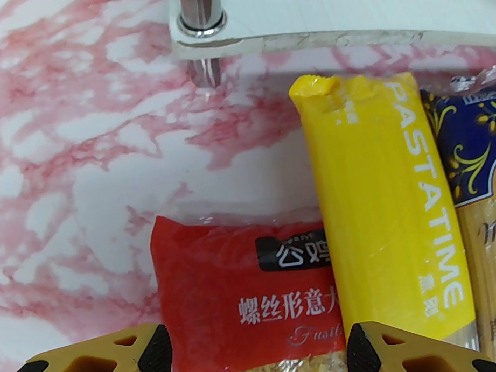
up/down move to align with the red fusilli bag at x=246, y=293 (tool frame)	down 0.05 m
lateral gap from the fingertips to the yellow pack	right 0.07 m
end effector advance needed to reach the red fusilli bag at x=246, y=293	0.06 m
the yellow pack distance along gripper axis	0.08 m
